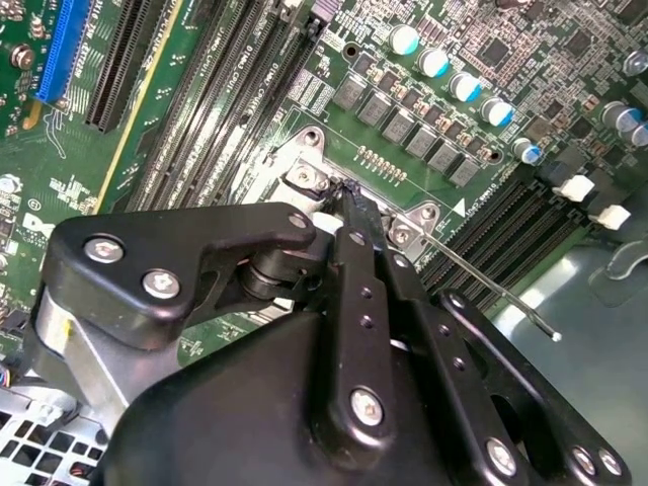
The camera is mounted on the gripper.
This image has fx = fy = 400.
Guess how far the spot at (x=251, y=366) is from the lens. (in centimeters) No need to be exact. 7 centimeters
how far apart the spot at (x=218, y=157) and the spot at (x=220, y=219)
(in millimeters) 62 millimeters
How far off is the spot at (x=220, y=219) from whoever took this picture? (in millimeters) 99 millimeters
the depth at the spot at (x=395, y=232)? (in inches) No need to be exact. 6 inches
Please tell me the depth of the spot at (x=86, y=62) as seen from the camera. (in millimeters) 139 millimeters
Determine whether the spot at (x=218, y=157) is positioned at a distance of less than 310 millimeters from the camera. yes
